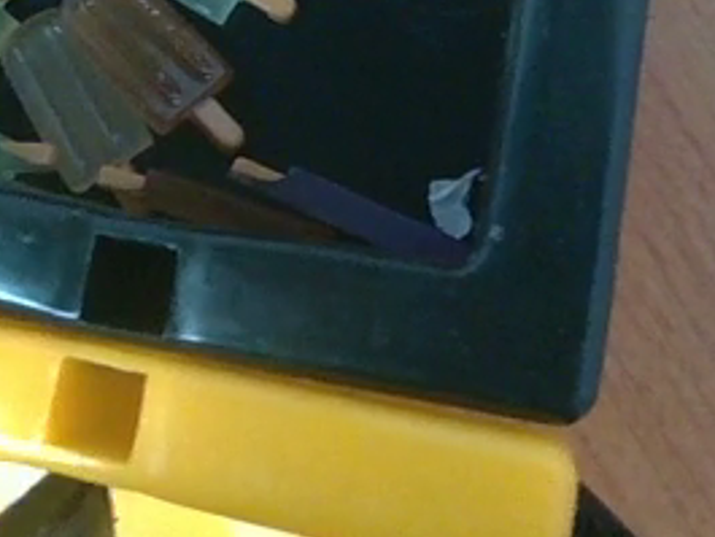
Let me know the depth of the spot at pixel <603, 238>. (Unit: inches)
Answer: 3.0
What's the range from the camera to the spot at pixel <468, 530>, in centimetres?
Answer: 7.7
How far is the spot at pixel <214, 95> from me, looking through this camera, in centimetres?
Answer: 15.5
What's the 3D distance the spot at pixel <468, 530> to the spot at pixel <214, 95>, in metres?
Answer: 0.094
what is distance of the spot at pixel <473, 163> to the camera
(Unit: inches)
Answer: 5.9
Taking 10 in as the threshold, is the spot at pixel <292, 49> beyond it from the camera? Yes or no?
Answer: no
